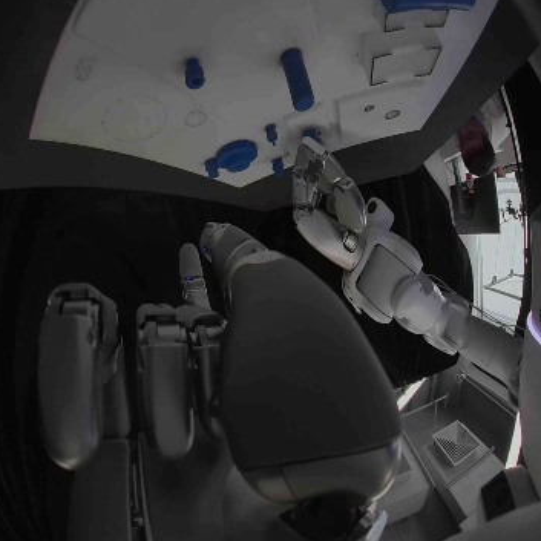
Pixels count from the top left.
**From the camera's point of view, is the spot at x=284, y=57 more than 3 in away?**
Yes.

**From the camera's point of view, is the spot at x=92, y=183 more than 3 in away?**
Yes.

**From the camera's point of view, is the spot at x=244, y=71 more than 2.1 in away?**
Yes.

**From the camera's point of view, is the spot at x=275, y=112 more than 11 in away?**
No.

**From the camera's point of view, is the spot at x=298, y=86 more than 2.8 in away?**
Yes.

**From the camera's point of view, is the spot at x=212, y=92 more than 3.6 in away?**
Yes.

